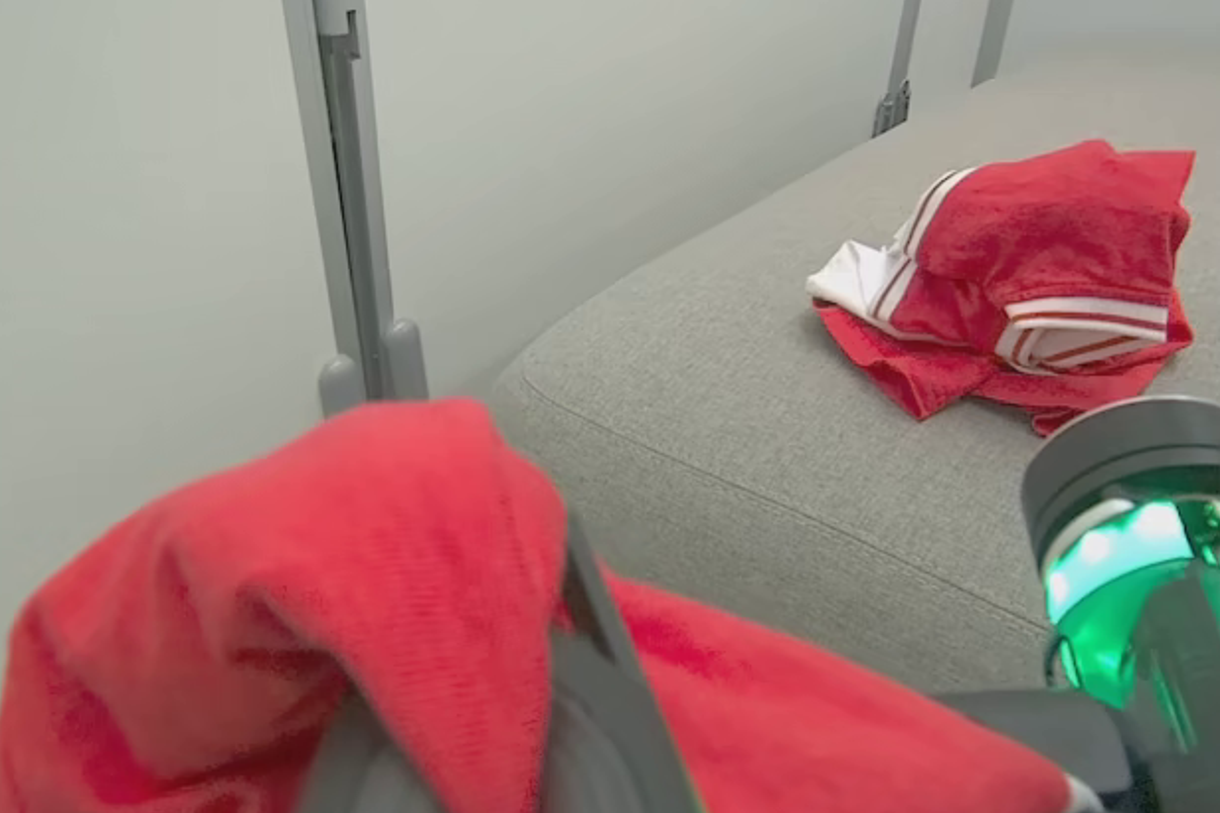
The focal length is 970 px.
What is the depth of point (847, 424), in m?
0.49
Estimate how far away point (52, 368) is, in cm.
61.2
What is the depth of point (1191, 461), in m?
0.15
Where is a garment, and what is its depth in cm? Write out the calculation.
Pixel: (1007, 309)
Endpoints: (835, 338), (1173, 263)
Apparent size = sqrt((1173 - 835)**2 + (338 - 263)**2) = 346 px
Real size ~ 16.3 cm
Depth = focal length * real size / apparent size = 970 * 16.3 / 346 = 45.7 cm
